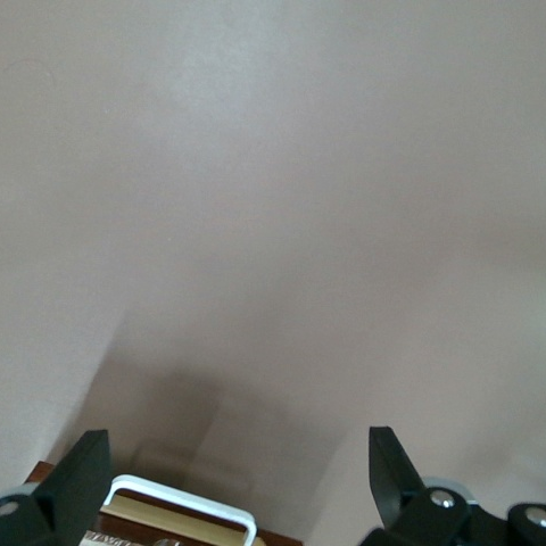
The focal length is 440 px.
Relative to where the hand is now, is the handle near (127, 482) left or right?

left

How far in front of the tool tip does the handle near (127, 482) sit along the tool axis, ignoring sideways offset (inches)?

10.3 inches

